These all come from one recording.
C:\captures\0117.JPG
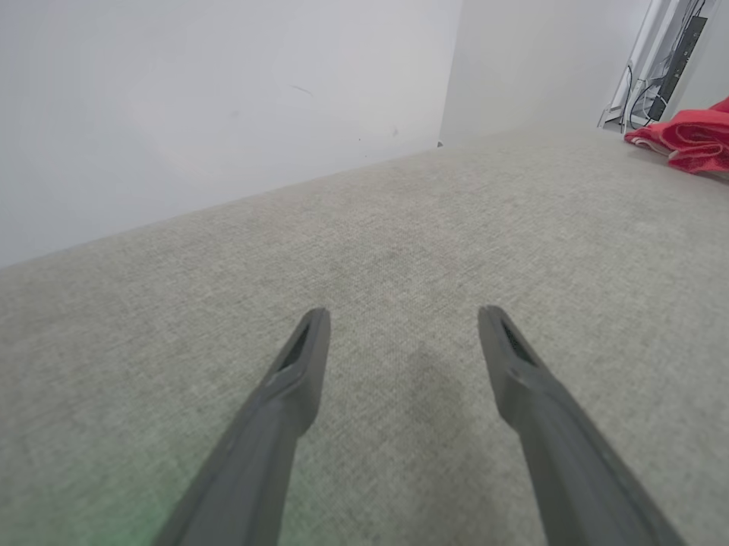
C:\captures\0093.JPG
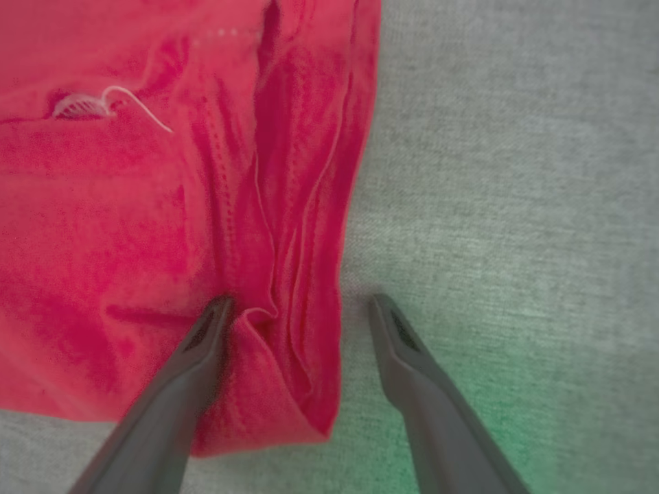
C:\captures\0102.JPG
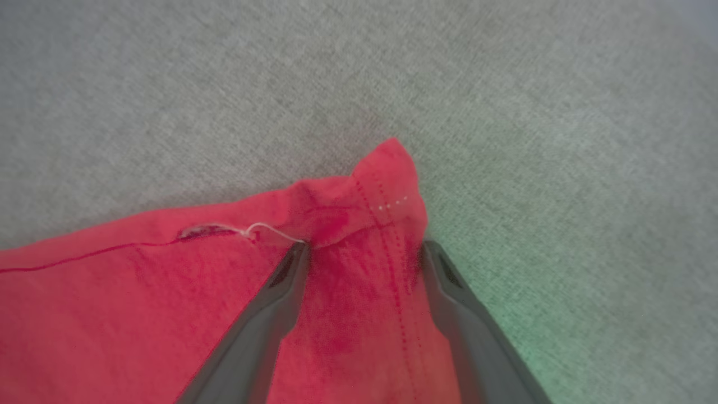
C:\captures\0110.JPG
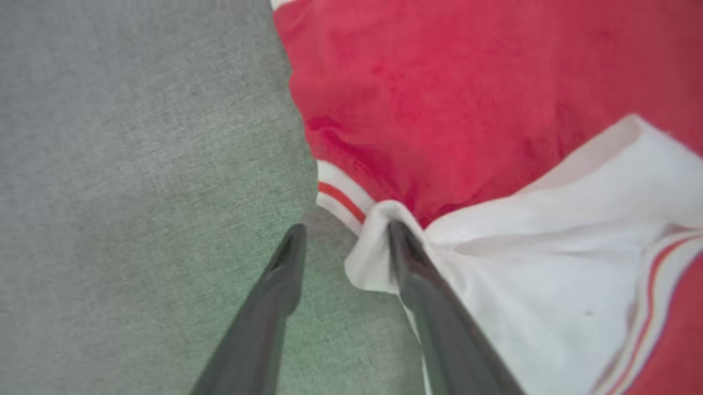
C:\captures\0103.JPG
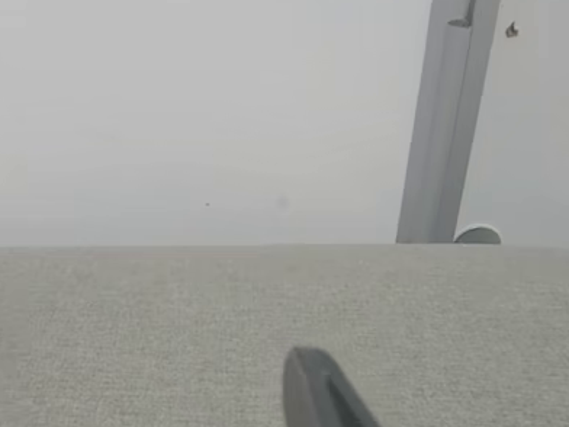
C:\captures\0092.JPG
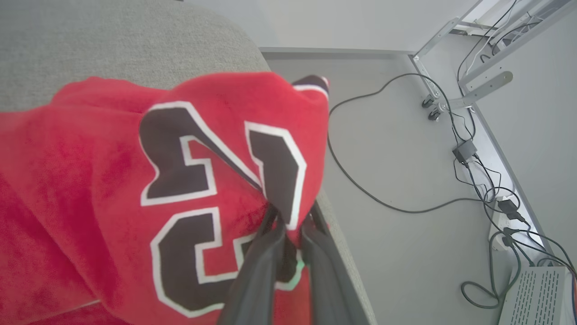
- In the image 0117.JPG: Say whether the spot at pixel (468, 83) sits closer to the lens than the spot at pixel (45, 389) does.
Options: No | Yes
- No
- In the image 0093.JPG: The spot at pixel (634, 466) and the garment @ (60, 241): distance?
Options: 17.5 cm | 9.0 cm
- 17.5 cm
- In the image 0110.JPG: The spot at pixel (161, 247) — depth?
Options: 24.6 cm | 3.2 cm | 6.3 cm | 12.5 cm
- 12.5 cm
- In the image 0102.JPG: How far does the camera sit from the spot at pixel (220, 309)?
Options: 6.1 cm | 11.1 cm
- 11.1 cm
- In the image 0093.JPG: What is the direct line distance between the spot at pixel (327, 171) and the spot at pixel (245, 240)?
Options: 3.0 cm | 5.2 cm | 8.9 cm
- 3.0 cm
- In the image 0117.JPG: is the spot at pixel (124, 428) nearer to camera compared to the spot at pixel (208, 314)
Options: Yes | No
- Yes
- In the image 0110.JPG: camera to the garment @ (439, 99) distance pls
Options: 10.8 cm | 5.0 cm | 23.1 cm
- 10.8 cm
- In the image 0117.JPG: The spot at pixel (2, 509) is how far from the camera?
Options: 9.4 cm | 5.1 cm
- 9.4 cm
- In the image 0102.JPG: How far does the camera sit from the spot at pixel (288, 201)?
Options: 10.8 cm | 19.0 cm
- 10.8 cm
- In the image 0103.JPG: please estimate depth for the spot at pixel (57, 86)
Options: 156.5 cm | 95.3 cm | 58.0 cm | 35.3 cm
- 58.0 cm
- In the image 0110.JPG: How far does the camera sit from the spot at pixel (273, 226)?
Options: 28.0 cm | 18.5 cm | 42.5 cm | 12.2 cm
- 12.2 cm
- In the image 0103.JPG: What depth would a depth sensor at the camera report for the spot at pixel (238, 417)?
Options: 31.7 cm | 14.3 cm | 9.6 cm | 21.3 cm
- 31.7 cm
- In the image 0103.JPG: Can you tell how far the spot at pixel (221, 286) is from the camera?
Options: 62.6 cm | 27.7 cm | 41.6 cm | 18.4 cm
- 41.6 cm
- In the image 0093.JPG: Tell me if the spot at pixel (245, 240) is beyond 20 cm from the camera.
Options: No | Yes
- No
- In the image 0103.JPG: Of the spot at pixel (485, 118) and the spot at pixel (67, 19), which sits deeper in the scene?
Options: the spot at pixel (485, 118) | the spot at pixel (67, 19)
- the spot at pixel (485, 118)
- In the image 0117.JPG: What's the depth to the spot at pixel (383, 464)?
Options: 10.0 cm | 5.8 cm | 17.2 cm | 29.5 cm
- 10.0 cm
